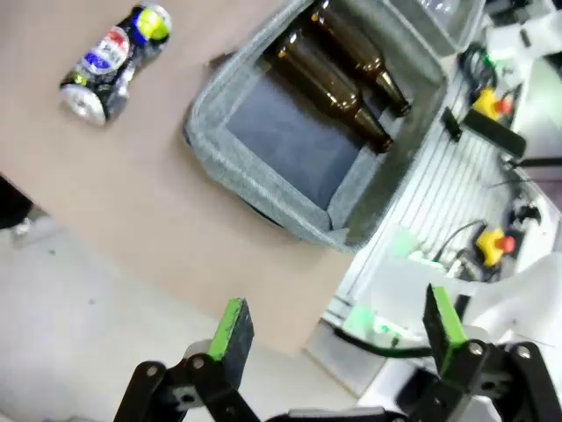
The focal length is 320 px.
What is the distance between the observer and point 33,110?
253mm

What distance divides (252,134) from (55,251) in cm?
106.5

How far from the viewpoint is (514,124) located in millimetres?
723

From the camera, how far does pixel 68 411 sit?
1.00 m

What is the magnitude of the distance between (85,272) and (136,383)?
46.85 inches

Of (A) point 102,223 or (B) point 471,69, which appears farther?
(B) point 471,69

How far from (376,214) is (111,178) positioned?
0.29 meters

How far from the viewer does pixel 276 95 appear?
1.157 ft

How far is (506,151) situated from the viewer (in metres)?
0.55

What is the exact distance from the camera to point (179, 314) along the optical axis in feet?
3.90

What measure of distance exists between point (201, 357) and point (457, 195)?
0.74 m

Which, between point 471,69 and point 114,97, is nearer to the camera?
point 114,97

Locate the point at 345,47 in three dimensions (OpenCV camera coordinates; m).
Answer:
(0.078, -0.204, 0.345)

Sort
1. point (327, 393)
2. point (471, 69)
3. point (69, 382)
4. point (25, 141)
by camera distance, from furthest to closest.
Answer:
point (327, 393)
point (69, 382)
point (471, 69)
point (25, 141)

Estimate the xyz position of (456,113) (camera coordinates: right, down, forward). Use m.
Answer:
(0.431, -0.251, 0.677)

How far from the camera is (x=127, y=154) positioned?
0.988 feet

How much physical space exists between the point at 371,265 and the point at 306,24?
435mm

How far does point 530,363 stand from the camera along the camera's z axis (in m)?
0.07

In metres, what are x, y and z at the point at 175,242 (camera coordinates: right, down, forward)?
(-0.113, 0.028, 0.327)

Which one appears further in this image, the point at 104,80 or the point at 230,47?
the point at 230,47

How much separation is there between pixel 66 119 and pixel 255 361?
1.28 meters

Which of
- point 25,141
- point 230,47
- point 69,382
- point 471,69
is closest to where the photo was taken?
point 25,141

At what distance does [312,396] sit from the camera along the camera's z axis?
55.68 inches
